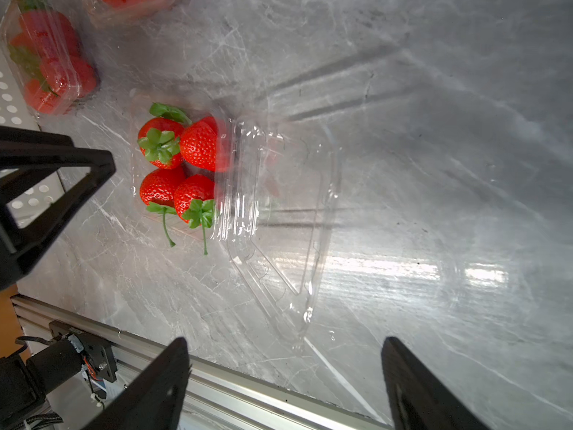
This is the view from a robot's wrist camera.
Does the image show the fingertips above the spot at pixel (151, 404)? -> Yes.
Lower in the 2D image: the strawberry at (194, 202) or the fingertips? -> The fingertips.
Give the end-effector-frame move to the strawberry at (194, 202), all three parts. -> Left: 73 millimeters, up: 7 millimeters and forward: 112 millimeters.
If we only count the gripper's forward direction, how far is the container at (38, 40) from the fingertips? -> Approx. 207 millimeters.
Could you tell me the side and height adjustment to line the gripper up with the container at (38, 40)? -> Left: 234 millimeters and up: 119 millimeters.
